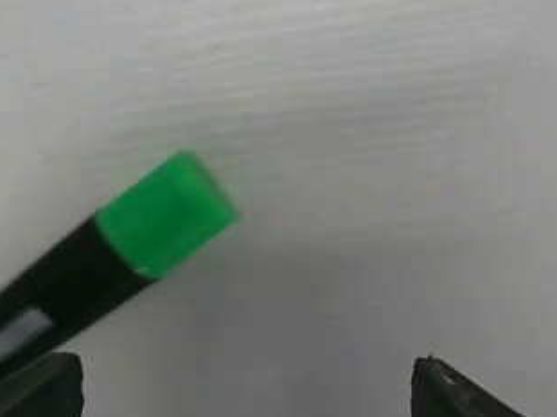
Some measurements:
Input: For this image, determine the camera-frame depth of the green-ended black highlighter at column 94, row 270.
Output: The green-ended black highlighter at column 94, row 270 sits about 21.2 centimeters away.
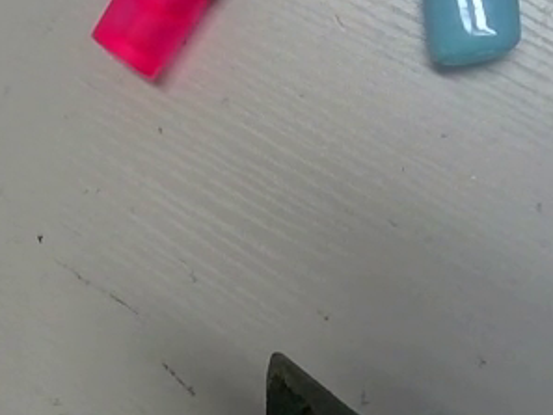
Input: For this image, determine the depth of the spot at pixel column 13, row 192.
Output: The spot at pixel column 13, row 192 sits about 26.4 centimeters away.
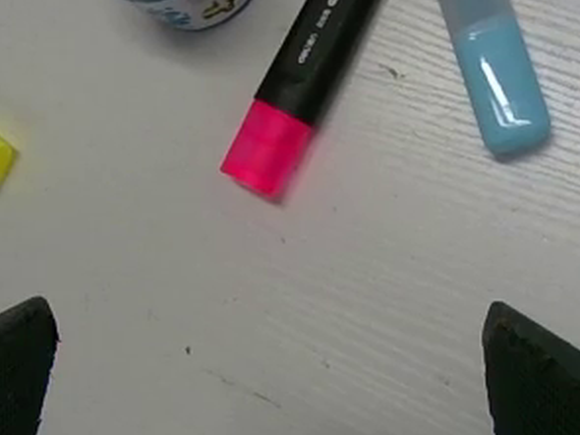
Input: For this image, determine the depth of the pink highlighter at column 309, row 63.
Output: The pink highlighter at column 309, row 63 sits about 29.6 centimeters away.
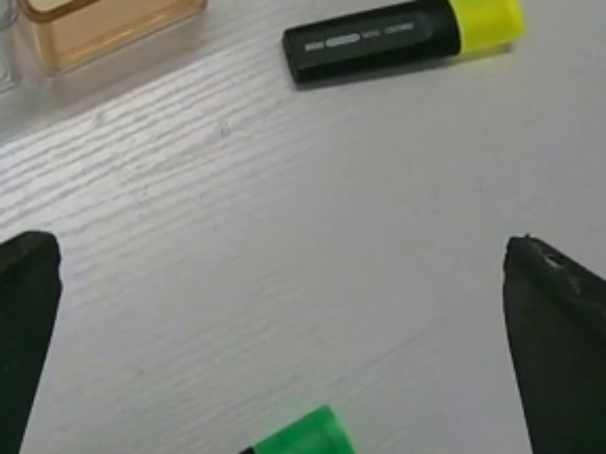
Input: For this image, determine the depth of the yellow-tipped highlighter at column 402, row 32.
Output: The yellow-tipped highlighter at column 402, row 32 sits about 33.8 centimeters away.
